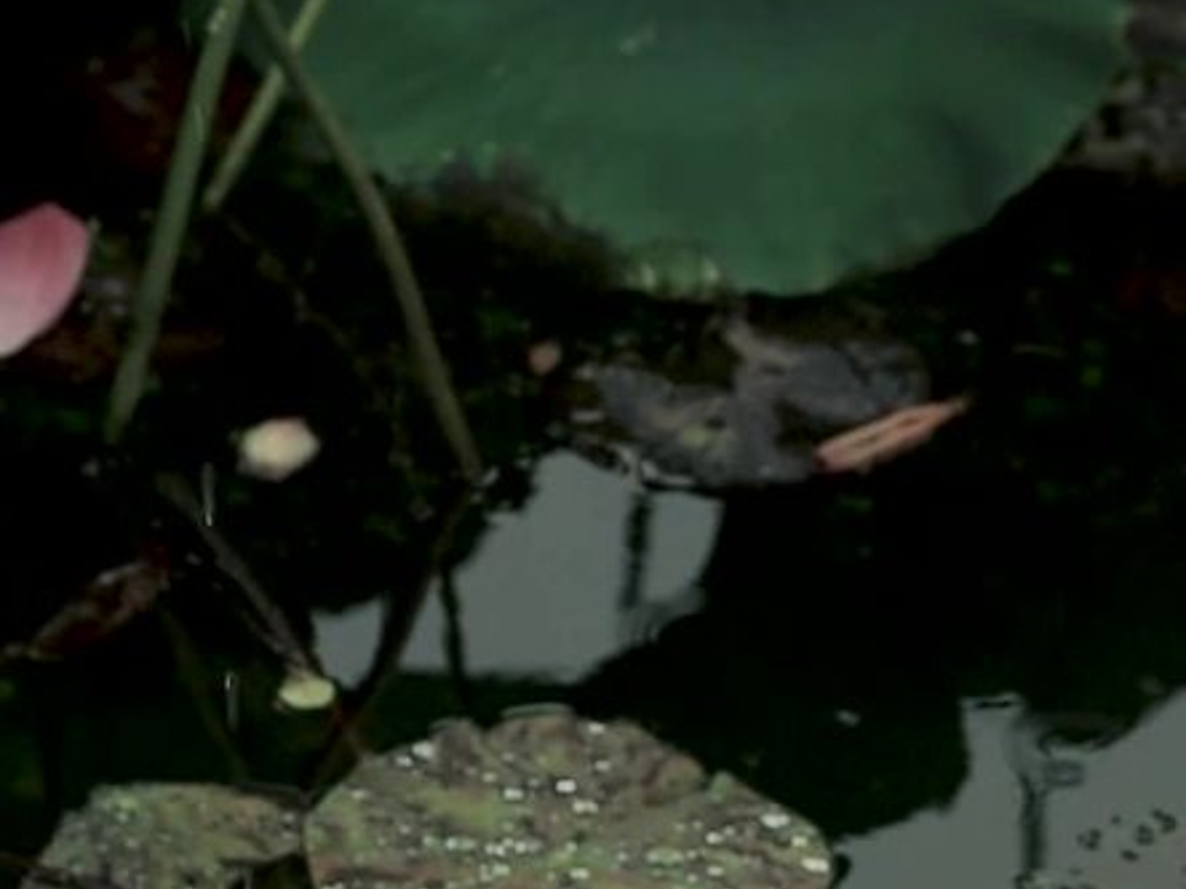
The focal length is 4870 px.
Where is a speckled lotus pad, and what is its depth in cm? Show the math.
Location: (562, 858)
Endpoints: (305, 831), (829, 884)
Apparent size = √((829 - 305)² + (884 - 831)²) = 527 px
Physical size ≈ 25.9 cm
Depth = focal length × physical size / apparent size = 4870 × 25.9 / 527 = 239.3 cm
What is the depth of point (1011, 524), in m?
2.725
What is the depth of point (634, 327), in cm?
287.9
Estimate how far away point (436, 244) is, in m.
2.989
